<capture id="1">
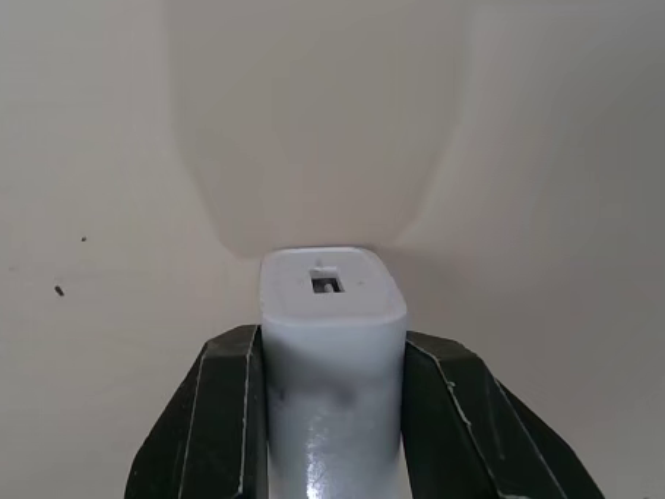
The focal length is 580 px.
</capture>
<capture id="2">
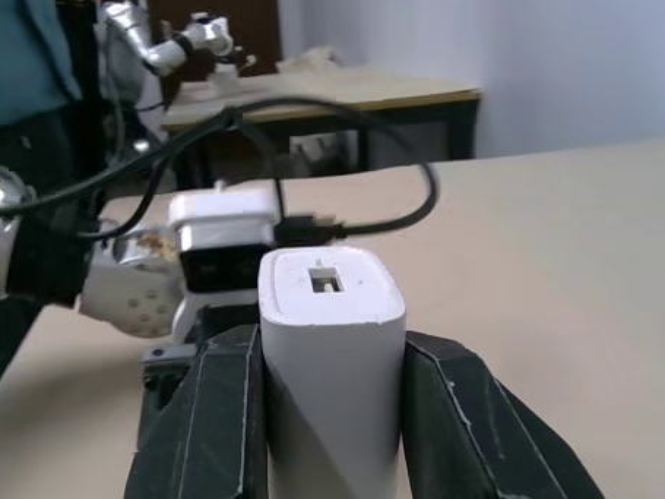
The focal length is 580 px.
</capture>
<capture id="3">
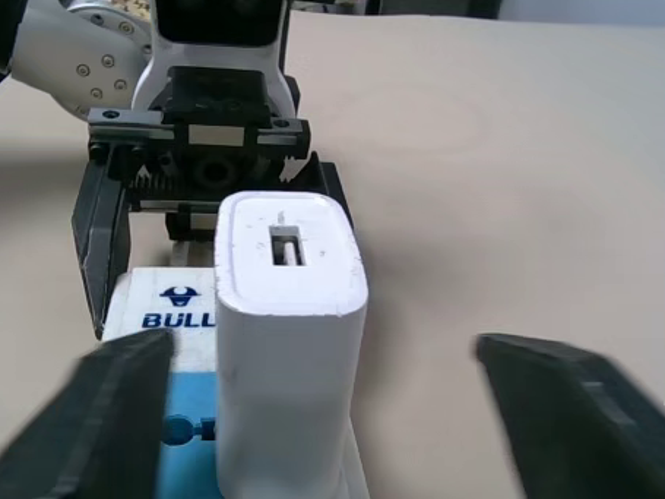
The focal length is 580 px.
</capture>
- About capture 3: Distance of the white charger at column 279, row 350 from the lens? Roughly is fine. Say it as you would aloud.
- Nine centimetres
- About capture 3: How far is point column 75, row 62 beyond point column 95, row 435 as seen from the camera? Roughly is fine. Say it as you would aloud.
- Nineteen centimetres
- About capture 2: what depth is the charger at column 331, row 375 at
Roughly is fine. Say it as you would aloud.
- Eight centimetres
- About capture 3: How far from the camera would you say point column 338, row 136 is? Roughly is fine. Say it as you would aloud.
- Thirty-six centimetres
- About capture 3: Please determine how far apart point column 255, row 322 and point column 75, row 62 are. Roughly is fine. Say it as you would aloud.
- Twenty-one centimetres
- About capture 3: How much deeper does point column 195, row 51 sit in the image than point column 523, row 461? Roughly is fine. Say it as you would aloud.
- Eleven centimetres
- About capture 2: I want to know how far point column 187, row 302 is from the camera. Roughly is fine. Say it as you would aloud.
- Twenty-eight centimetres
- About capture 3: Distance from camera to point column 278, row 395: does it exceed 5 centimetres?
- Yes
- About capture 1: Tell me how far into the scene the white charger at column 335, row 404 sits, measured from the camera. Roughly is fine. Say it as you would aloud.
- Nine centimetres
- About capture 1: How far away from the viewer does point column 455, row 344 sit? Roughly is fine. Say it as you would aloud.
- Nine centimetres
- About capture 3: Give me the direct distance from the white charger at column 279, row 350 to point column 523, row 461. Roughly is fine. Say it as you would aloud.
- Four centimetres
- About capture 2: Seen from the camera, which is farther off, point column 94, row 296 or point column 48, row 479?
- Point column 94, row 296
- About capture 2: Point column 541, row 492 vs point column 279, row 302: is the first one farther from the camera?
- No
